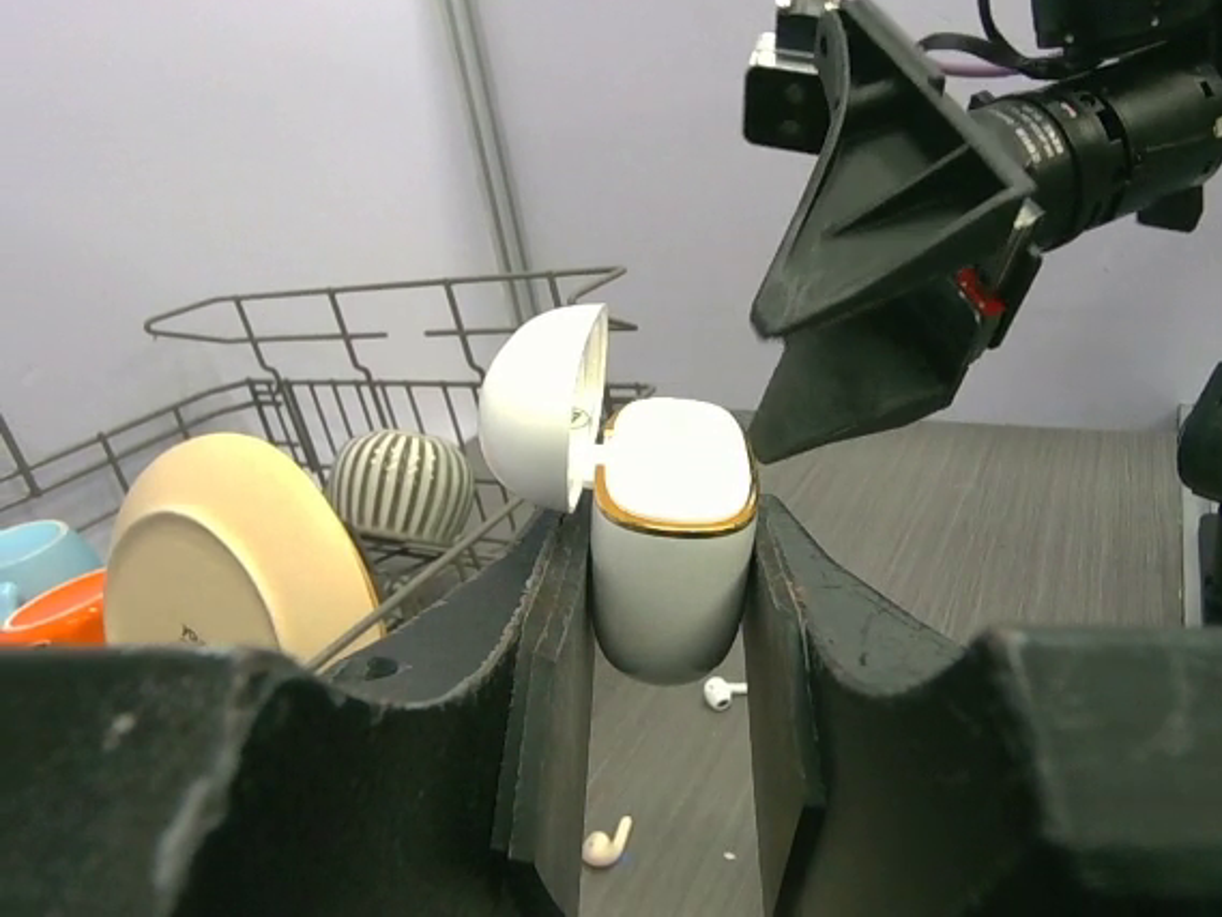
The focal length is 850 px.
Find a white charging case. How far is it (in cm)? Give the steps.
Position in the image: (671, 471)
Opposite edges: (534, 317), (734, 638)
Size in the image = sqrt((734 - 534)**2 + (638 - 317)**2) = 378 px
True size ~ 5.7 cm
Distance from the camera = focal length * true size / size in the image = 850 * 5.7 / 378 = 12.8 cm
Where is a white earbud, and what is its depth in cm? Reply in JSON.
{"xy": [714, 696], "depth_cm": 49.4}
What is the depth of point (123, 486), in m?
0.672
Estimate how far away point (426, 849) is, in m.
0.054
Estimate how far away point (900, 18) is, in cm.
73.3
